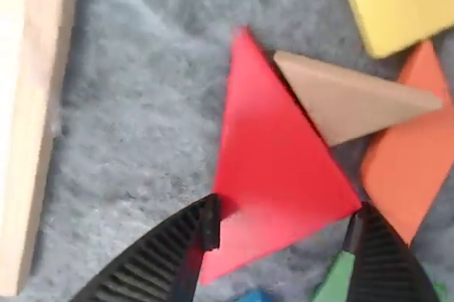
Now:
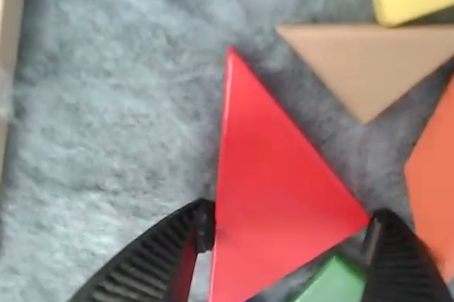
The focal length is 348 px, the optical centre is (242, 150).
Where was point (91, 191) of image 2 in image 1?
[123, 200]
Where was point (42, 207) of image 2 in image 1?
[79, 218]
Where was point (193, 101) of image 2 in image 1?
[210, 111]
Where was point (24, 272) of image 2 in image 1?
[59, 282]
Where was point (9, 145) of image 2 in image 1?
[52, 163]
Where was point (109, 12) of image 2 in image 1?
[140, 43]
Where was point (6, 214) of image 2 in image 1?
[47, 227]
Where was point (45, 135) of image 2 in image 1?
[84, 151]
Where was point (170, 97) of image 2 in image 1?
[190, 111]
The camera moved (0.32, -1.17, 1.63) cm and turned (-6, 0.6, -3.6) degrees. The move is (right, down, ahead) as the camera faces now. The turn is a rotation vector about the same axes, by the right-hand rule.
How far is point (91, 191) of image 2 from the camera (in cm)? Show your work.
In image 1: (123, 200)
Lens distortion: small
With the camera's turn undone = (123, 200) rotated by (6, -0.6, 3.6) degrees = (118, 156)
Disparity in y = 156 - 191 = -35 px
Pixels from centre = 156 - 150 = 6 px
Depth = (focal length * move down - pixels from centre * move ahead) / disparity = (348 * (-1.17) - 6 * 1.63) / (-35) = (-407.16 - 9.78) / (-35) = -416.94 / (-35) = 11.9 cm
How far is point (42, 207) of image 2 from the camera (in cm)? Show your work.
In image 1: (79, 218)
Lens distortion: small
With the camera's turn undone = (79, 218) rotated by (6, -0.6, 3.6) degrees = (74, 171)
Disparity in y = 171 - 207 = -36 px
Pixels from centre = 171 - 150 = 21 px
Depth = (focal length * move down - pixels from centre * move ahead) / disparity = (348 * (-1.17) - 21 * 1.63) / (-36) = (-407.16 - 34.23) / (-36) = -441.39 / (-36) = 12.3 cm
